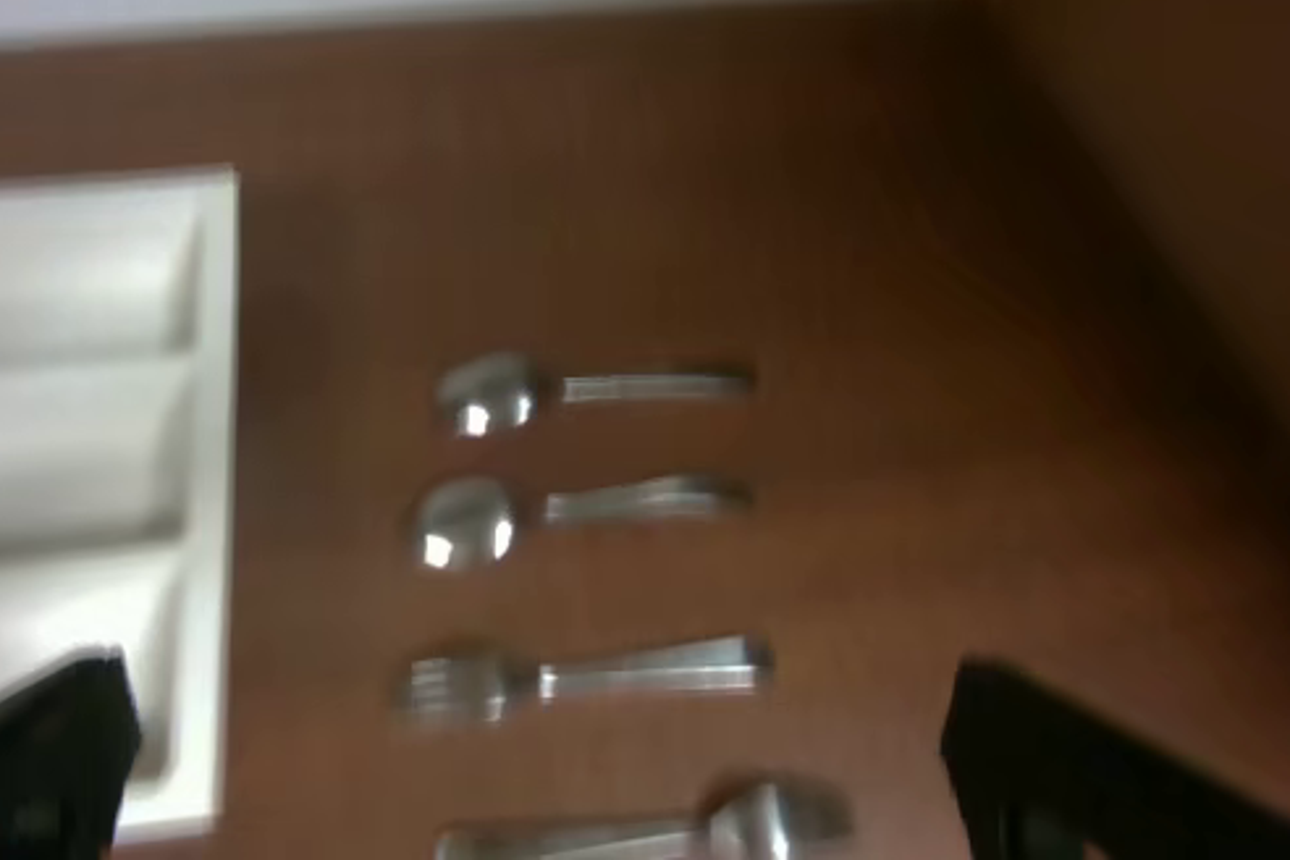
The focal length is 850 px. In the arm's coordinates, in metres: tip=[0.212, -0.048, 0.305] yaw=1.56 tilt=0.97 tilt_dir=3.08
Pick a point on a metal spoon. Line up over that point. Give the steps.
Metal spoon: at (494, 389)
Going straight down, the gripper lands at: (475, 841)
Offset right in the picture: about 0.003 m
Offset up in the picture: about 0.229 m
Picture right, in the arm's axes = (cos(yaw), sin(yaw)) = (cos(1.56), sin(1.56)) = (0.011, 1.000)
Picture up, in the arm's axes = (-sin(yaw), cos(yaw)) = (-1.000, 0.011)
Move = offset right * picture right + offset up * picture up = 0.003 * (0.011, 1.000) + 0.229 * (-1.000, 0.011) = (-0.229, 0.006) m
Target = tip + move = (0.212, -0.048) + (-0.229, 0.006) = (-0.017, -0.042) m
Distance to move = sqrt((-0.229)^2 + 0.006^2) = 0.229 m
Already lined up (within 0.02 m)? 0.229 >= 0.02, so no
